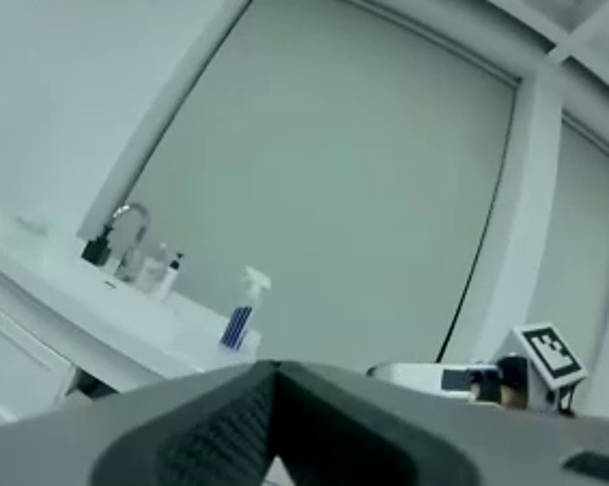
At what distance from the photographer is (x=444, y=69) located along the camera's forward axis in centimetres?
150.9

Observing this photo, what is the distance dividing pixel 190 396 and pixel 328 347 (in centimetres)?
131.7

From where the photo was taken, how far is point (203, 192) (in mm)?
1305

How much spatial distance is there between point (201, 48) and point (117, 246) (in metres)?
0.957

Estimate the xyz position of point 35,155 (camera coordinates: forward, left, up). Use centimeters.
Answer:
(104.6, 109.7, 33.4)

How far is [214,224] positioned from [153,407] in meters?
1.277

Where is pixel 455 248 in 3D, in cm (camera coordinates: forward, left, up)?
(143.7, -68.9, -3.4)

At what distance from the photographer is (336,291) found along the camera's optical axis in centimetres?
135.1

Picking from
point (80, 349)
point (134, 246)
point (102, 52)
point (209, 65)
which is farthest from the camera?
point (209, 65)

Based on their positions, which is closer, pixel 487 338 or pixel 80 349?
pixel 80 349

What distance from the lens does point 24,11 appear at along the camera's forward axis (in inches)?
42.49

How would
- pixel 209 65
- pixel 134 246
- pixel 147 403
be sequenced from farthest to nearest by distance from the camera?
1. pixel 209 65
2. pixel 134 246
3. pixel 147 403

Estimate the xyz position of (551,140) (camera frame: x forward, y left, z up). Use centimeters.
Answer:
(137.1, -124.1, 47.3)

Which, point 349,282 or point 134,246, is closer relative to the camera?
point 134,246

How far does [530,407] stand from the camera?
8.86 inches

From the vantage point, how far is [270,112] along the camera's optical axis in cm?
136.8

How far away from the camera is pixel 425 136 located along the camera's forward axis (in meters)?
1.456

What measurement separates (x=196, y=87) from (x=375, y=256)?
111.5cm

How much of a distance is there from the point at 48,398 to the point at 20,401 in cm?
8.3

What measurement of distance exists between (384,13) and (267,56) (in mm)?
706

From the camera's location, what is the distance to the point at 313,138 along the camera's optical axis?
1.383 m

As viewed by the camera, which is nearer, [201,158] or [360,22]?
[201,158]

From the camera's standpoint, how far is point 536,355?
0.775ft
